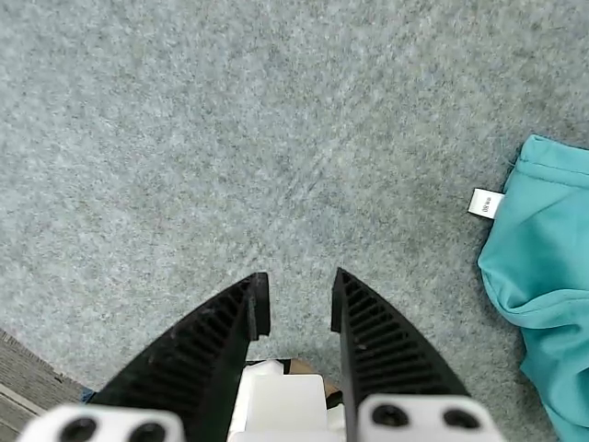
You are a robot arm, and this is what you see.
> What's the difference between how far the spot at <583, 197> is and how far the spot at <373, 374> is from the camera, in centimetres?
Roughly 12.4 cm
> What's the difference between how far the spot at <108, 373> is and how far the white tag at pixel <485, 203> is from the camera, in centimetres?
Roughly 4.0 cm
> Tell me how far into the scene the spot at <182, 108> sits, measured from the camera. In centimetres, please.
Roughly 22.4 cm
